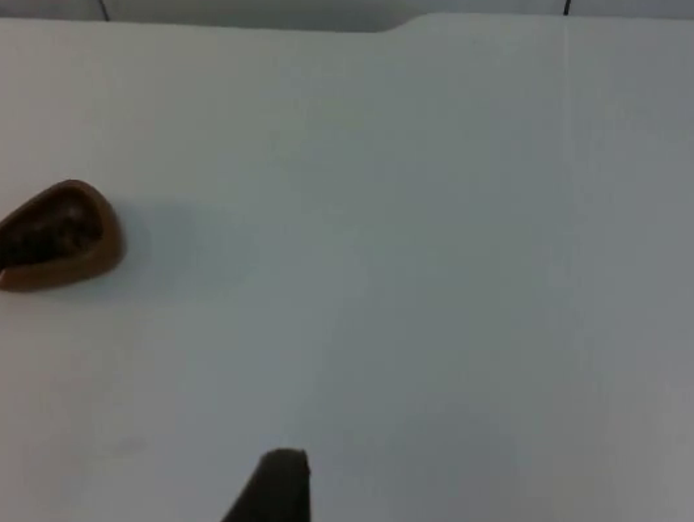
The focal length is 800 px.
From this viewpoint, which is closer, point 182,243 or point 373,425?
point 373,425

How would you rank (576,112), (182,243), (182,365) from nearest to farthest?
(182,365) → (182,243) → (576,112)

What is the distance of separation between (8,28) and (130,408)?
1.281 ft

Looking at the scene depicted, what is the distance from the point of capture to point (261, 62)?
0.651 metres

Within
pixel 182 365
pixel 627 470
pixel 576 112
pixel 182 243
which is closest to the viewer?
pixel 627 470

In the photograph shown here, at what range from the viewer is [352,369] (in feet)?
1.582

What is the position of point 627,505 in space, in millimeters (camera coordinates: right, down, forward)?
(150, 131, 427)

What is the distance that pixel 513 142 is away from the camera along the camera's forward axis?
58.7cm

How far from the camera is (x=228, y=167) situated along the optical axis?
58.5 centimetres

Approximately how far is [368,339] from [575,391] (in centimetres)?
12.6

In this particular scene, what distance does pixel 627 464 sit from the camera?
1.444ft

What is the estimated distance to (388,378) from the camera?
0.478 m

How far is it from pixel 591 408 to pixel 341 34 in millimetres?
370

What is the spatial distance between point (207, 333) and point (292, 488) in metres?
0.408

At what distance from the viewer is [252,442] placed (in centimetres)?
45.7

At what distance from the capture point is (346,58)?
65.0cm

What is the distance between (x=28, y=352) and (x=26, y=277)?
4.8 cm

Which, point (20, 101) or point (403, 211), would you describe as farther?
point (20, 101)

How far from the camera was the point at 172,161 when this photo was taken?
590mm

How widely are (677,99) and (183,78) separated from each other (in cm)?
37.8

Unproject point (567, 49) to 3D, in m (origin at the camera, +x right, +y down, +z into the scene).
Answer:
(0.175, -0.167, 0.644)

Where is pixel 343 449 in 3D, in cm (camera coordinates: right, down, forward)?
(-0.2, 10.8, 45.3)
